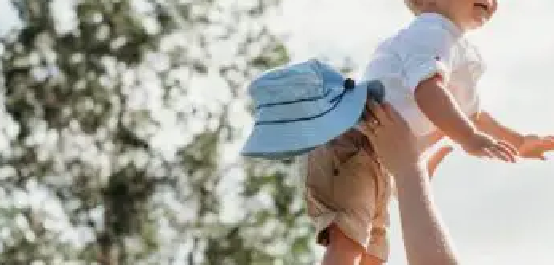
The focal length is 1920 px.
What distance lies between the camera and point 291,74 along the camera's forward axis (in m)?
4.37

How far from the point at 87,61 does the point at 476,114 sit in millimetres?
25427

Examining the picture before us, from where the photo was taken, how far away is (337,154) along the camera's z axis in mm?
4765

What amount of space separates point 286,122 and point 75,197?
26.0 metres

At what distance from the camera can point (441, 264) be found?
11.9 ft

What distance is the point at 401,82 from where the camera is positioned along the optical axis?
4.47 m

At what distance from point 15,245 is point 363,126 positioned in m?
25.2

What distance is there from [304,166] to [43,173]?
25.6 metres

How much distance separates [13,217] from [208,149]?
3.23 metres

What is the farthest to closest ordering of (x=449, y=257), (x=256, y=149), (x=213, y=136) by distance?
(x=213, y=136) → (x=256, y=149) → (x=449, y=257)

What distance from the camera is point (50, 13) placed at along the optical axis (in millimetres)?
30106

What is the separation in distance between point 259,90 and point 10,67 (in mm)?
25916

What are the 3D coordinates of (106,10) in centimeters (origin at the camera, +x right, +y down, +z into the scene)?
(-266, -190, 3004)

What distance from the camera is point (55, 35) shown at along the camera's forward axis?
99.2 ft

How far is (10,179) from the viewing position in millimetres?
30021

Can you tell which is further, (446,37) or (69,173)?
(69,173)

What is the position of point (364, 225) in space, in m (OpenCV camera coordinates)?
(0.22, 0.23, 4.79)

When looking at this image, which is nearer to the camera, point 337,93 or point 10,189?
point 337,93

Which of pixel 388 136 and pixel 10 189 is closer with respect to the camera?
pixel 388 136

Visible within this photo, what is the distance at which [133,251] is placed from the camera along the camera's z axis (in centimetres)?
2978

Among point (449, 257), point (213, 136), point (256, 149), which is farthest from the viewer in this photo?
point (213, 136)

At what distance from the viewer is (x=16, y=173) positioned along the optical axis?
3002 cm

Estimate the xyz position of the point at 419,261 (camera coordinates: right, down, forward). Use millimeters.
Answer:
(268, 242, 3611)
